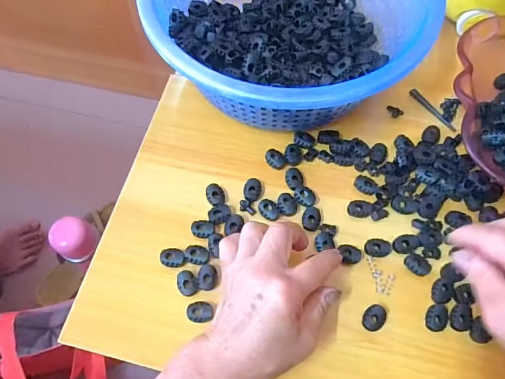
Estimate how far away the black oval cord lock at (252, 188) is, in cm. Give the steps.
Edge pixels: (253, 178), (253, 202)
Real size across the view ~ 2.3 cm
Apparent size = 202 - 178 = 24 px
Focal length ~ 390 px
Depth = focal length * real size / apparent size = 390 * 2.3 / 24 = 37.4 cm
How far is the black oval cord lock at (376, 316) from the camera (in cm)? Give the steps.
Edge pixels: (374, 304), (374, 331)
Real size across the view ~ 2.3 cm
Apparent size = 331 - 304 = 27 px
Depth = focal length * real size / apparent size = 390 * 2.3 / 27 = 33.2 cm
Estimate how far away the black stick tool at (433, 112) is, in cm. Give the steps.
Edge pixels: (410, 90), (456, 130)
Real size across the view ~ 6.6 cm
Apparent size = sqrt((456 - 410)**2 + (130 - 90)**2) = 61 px
Depth = focal length * real size / apparent size = 390 * 6.6 / 61 = 42.2 cm
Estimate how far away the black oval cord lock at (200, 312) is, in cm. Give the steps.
Edge pixels: (186, 312), (214, 312)
Real size across the view ~ 2.4 cm
Apparent size = 214 - 186 = 28 px
Depth = focal length * real size / apparent size = 390 * 2.4 / 28 = 33.4 cm
